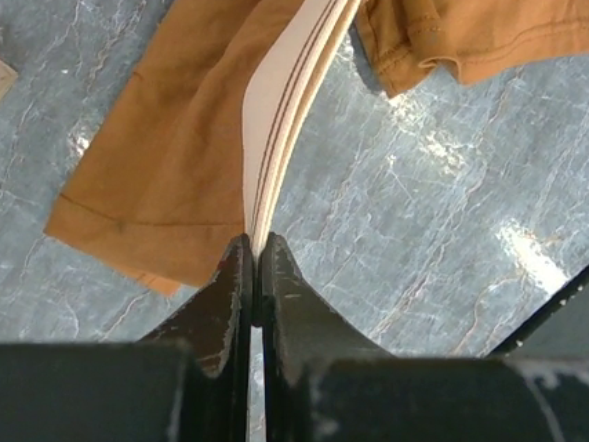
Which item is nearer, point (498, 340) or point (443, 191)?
point (443, 191)

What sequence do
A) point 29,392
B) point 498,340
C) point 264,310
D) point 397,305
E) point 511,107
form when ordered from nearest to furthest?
1. point 29,392
2. point 264,310
3. point 511,107
4. point 397,305
5. point 498,340

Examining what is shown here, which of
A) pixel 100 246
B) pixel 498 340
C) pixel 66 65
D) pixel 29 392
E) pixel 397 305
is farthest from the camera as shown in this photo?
pixel 498 340

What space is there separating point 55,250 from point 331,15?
16.6 centimetres

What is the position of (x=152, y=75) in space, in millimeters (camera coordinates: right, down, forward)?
(-58, -59, 214)

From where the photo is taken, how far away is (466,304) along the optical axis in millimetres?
290

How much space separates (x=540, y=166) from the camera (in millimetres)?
273

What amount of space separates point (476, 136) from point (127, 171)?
0.533ft

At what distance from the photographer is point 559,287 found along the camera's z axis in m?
0.30

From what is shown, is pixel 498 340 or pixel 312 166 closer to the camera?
pixel 312 166

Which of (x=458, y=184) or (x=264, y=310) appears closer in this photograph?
(x=264, y=310)

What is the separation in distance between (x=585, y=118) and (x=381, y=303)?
136mm

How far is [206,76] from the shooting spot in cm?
20.8

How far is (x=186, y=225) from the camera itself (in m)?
0.23

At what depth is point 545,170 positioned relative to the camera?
0.27 metres

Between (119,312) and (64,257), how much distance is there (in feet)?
0.12

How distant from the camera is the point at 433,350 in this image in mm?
295

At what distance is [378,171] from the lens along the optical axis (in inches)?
10.03

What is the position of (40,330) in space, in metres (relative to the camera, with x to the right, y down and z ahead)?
(-0.117, 0.050, 0.246)

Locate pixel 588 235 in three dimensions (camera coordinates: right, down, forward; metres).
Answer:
(0.155, 0.007, 0.293)

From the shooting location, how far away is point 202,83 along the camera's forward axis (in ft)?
0.69

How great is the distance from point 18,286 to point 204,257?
0.09 metres

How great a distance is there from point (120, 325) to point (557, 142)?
0.23 metres
